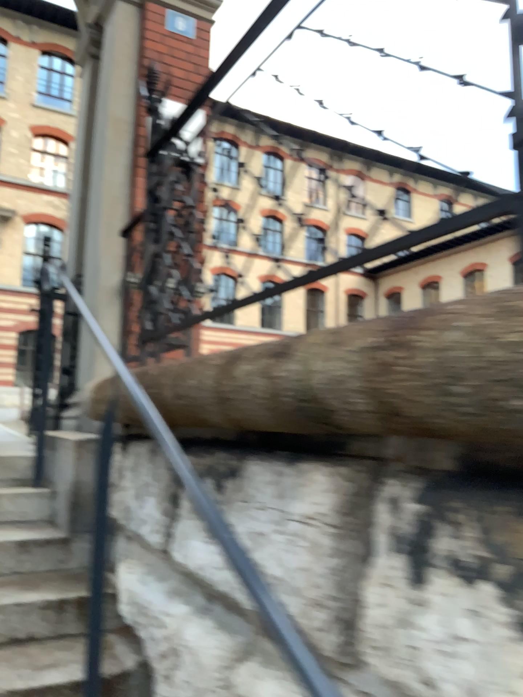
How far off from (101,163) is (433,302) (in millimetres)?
3656

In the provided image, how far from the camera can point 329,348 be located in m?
0.93

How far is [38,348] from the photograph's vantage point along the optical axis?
9.64 feet

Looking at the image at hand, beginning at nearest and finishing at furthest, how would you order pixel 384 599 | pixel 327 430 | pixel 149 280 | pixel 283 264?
pixel 384 599 → pixel 327 430 → pixel 283 264 → pixel 149 280

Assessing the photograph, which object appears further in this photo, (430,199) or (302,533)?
(302,533)

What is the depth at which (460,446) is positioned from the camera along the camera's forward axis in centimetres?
86

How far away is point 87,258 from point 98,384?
8.12ft

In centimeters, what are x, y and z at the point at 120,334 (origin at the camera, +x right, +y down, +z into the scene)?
(-87, -4, 363)

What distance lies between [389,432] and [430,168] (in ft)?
1.58

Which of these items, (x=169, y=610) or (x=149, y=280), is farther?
(x=149, y=280)

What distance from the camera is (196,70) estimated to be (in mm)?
4117

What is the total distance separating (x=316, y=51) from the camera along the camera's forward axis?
1384mm

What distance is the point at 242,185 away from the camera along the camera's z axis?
169 cm

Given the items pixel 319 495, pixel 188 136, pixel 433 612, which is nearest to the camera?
pixel 433 612

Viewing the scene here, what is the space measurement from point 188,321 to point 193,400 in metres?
0.63

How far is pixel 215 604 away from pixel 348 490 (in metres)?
0.62

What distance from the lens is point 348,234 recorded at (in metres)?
1.22

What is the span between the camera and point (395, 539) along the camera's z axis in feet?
2.99

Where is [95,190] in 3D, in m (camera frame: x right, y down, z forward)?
(-1.16, -1.06, 4.11)

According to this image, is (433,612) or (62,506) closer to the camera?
(433,612)

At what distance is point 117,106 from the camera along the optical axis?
398 cm

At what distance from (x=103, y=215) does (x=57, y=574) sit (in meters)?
2.45

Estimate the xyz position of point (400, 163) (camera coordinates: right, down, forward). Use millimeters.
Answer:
(264, -336, 1105)
